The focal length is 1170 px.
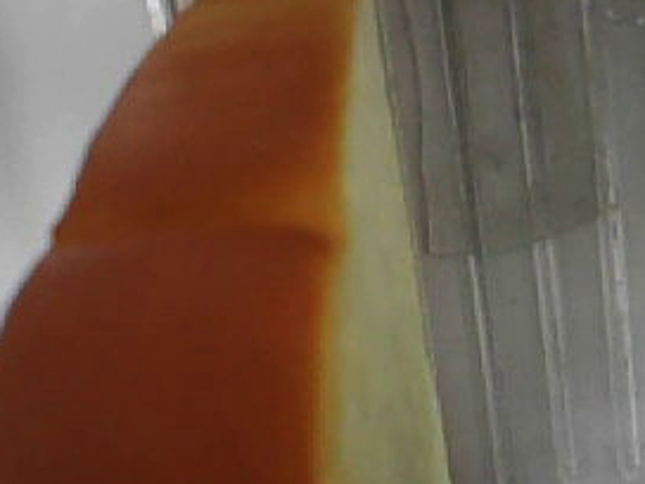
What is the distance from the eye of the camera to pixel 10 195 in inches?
7.42

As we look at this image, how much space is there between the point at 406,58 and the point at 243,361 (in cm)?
12.3

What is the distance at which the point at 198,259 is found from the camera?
0.072 metres

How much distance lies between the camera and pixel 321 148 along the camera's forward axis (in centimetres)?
8.7

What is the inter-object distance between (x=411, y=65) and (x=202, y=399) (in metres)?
0.126

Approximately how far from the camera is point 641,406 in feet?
0.673

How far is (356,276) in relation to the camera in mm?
82

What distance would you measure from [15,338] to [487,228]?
0.134m

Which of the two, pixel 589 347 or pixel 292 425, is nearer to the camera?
pixel 292 425

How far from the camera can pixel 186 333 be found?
0.221 feet

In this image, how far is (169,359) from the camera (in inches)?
2.60

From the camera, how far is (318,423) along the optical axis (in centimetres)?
6.7

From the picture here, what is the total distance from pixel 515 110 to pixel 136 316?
0.424 feet

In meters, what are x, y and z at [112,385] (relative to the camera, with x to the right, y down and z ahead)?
(-0.012, 0.008, 0.065)

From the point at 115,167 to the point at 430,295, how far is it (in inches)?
4.58

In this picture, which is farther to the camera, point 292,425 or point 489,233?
point 489,233

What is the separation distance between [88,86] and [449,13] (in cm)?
5.7

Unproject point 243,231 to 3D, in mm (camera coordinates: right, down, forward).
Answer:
(-5, -1, 75)

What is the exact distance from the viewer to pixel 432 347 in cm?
20.0

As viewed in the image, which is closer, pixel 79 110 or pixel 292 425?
pixel 292 425

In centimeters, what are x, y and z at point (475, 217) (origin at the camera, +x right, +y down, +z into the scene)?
(2.5, -0.4, 19.3)
